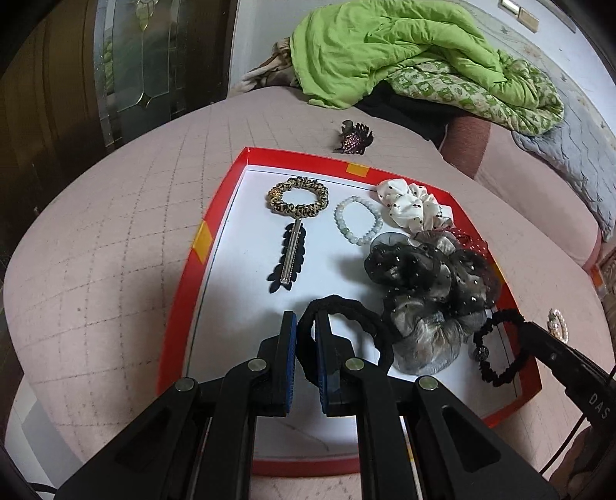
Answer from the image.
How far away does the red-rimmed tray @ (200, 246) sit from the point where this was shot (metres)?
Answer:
0.140 m
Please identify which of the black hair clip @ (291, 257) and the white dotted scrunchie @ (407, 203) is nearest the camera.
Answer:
the black hair clip
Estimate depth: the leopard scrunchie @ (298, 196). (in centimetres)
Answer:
21.8 cm
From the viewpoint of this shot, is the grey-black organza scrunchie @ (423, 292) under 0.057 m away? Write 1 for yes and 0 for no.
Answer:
0
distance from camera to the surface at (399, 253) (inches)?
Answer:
5.3 in
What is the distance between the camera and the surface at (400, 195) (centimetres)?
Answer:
22.2 cm
